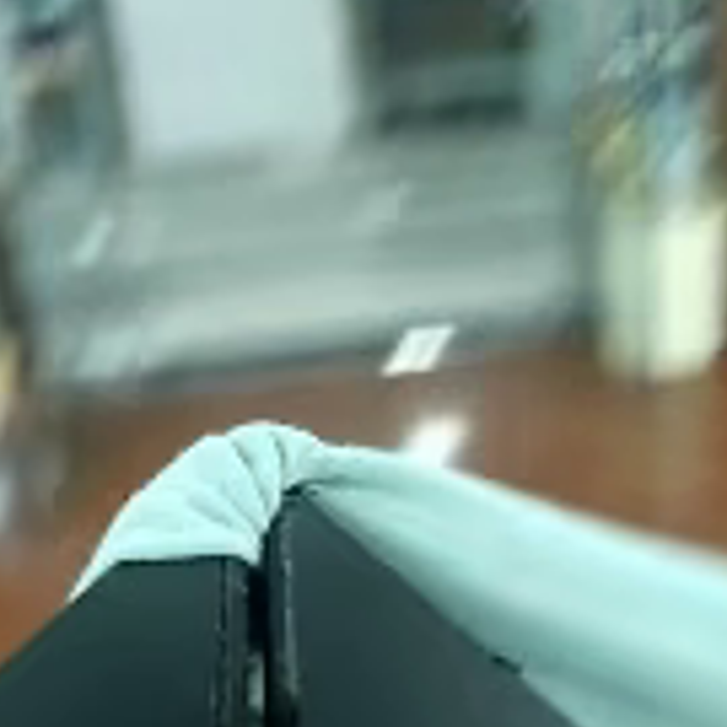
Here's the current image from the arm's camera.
point column 643, row 508 distance to camera: 1.26 m
estimated depth of point column 487, row 460: 1.35 m
3D distance between point column 562, row 476 and point column 525, row 471: 0.04 m
point column 72, row 535 z-depth: 1.28 m
point column 562, row 476 distance to camera: 1.31 m
